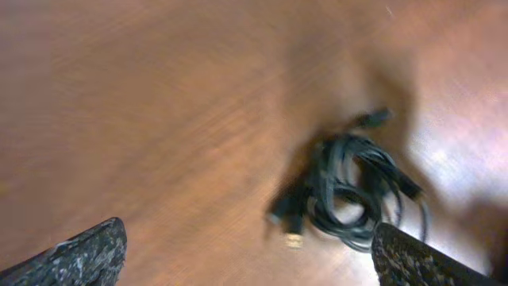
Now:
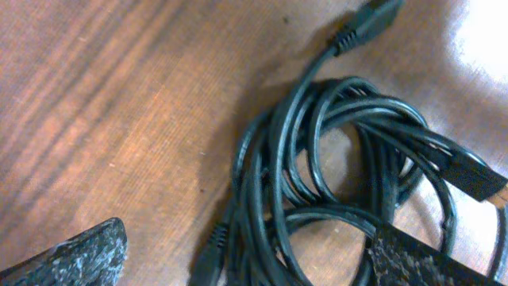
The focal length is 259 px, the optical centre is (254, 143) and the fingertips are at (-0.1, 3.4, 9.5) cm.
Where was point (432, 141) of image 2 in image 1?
[395, 171]
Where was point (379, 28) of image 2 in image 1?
[380, 124]
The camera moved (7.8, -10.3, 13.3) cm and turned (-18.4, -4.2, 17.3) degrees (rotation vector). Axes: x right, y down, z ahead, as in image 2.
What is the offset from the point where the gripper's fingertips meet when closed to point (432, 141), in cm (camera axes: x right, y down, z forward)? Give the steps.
In image 1: (395, 171)
Lens distortion: small
With the camera's turn undone = (395, 171) rotated by (18.4, 4.2, -17.3) degrees = (417, 36)
Disparity in y = 36 − 141 = -105 px
Pixels from centre = 36 − 143 = -107 px
Depth = (focal length × move down − pixels from centre × move ahead) / disparity = (259 × (-10.3) − (-107) × 13.3) / (-105) = (-2667.7 − (-1423.1)) / (-105) = -1244.6 / (-105) = 11.9 cm
Right of the camera = (x − centre x) × depth / focal length = (432 − 254) × 11.9 / 259 = 8.2 cm
Down from the camera = (y − centre y) × depth / focal length = (141 − 143) × 11.9 / 259 = -0.1 cm
Offset = (right, down, depth) − fingertips = (8.2, -0.1, 11.9) − (-0.1, 3.4, 9.5) = (8.3, -3.5, 2.4) cm
Between the fingers? no
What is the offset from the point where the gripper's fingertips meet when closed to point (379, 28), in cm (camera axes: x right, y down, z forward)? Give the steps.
In image 1: (380, 124)
Lens distortion: small
With the camera's turn undone = (380, 124) rotated by (18.4, 4.2, -17.3) degrees = (393, -14)
Disparity in y = -14 − 28 = -42 px
Pixels from centre = -14 − 143 = -157 px
Depth = (focal length × move down − pixels from centre × move ahead) / disparity = (259 × (-10.3) − (-157) × 13.3) / (-42) = (-2667.7 − (-2088.1)) / (-42) = -579.6 / (-42) = 13.8 cm
Right of the camera ≈ 6.8 cm
Down from the camera ≈ -6.2 cm
Offset = (right, down, depth) − fingertips = (6.8, -6.2, 13.8) − (-0.1, 3.4, 9.5) = (6.9, -9.6, 4.3) cm
Between the fingers? no
